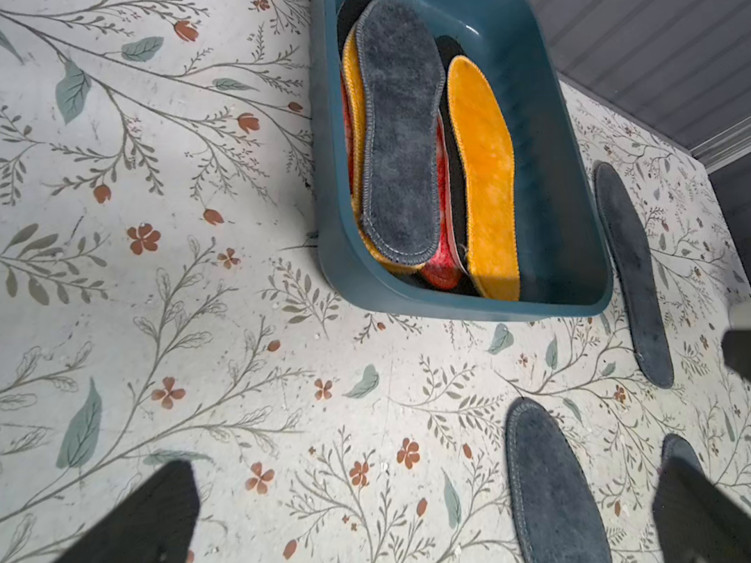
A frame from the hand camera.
Say the depth of the orange-yellow insole located at 481,133.
Answer:
41.5 cm
Left of the end effector or right of it, where's the orange-yellow insole located at 481,133?
Answer:
right
